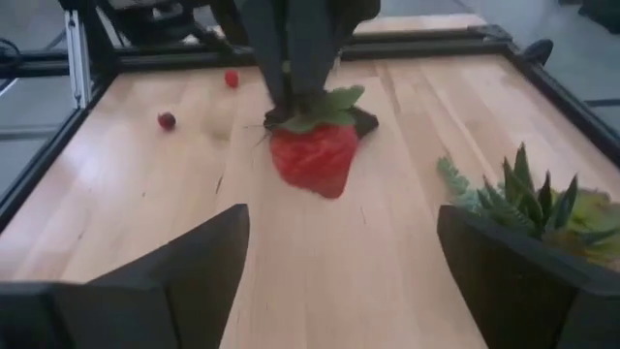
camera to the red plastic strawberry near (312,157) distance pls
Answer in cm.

11.6 cm from the camera.

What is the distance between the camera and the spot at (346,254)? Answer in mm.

Approximately 304 mm.

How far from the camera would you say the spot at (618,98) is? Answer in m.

About 1.828 m from the camera.

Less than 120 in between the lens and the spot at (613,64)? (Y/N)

Y

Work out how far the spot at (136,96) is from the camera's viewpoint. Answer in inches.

Its depth is about 20.2 in.

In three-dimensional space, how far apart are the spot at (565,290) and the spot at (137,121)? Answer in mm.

I'd say 518 mm.

